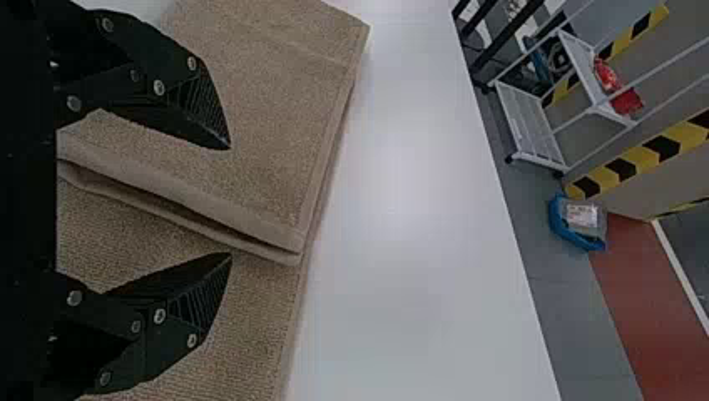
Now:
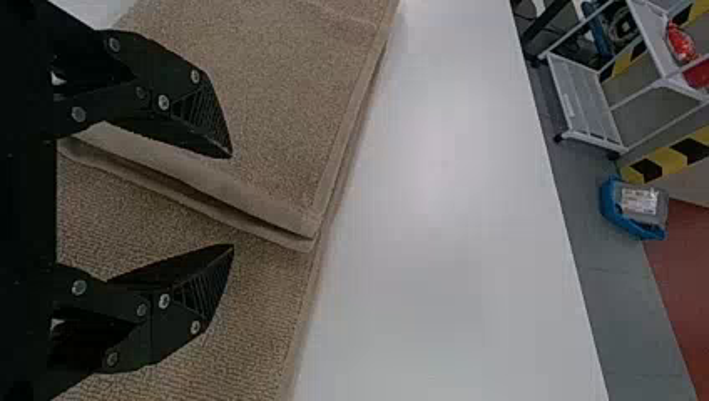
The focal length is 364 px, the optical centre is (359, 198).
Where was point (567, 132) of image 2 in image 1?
[516, 153]
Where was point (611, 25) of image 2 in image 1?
[549, 58]
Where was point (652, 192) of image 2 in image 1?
[593, 207]
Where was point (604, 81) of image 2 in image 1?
[546, 106]
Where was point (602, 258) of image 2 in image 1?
[553, 269]
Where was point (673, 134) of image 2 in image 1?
[606, 155]
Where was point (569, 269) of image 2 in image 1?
[519, 275]
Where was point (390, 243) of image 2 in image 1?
[365, 256]
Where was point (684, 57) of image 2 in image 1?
[610, 87]
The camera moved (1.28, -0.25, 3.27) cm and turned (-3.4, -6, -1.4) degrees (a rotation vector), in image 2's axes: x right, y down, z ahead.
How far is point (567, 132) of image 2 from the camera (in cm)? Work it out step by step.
Match in image 1: (516, 153)
Lens distortion: small
With the camera's turn undone = (516, 153) rotated by (3.4, 6, 1.4) degrees = (567, 132)
Disparity in x = 567 − 567 = 0 px, too small to triangulate
Estimated depth ≈ 177.4 cm
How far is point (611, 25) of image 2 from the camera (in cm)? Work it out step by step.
Match in image 1: (549, 58)
Lens distortion: small
With the camera's turn undone = (549, 58) rotated by (3.4, 6, 1.4) degrees = (610, 28)
Disparity in y = 28 − 25 = 3 px, too small to triangulate
Estimated depth ≈ 216.1 cm
